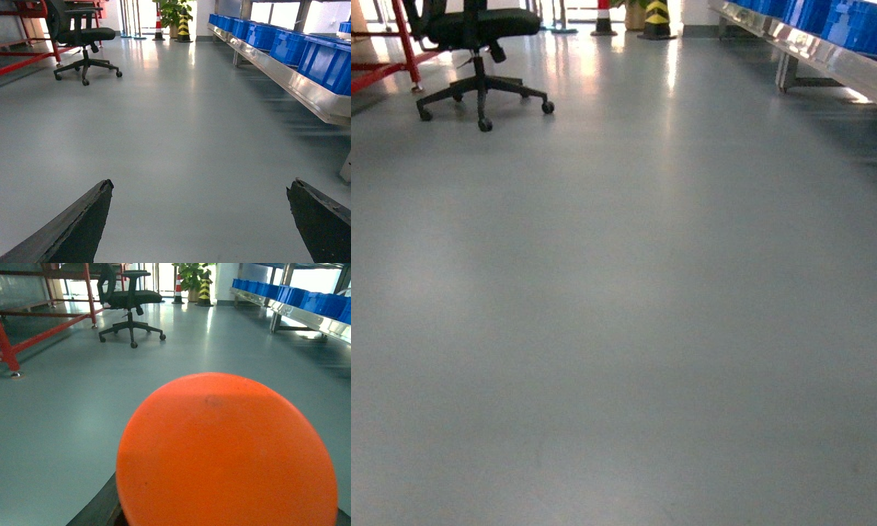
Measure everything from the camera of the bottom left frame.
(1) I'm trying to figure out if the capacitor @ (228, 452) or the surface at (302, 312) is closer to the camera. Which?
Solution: the capacitor @ (228, 452)
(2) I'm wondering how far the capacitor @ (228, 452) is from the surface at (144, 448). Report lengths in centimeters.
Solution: 2.7 cm
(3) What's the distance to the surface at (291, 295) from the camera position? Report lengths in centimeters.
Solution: 198.8 cm
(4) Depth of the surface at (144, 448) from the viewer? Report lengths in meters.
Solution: 0.072 m
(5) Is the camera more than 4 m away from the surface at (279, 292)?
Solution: no
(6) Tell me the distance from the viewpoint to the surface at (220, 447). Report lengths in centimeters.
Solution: 6.9 cm
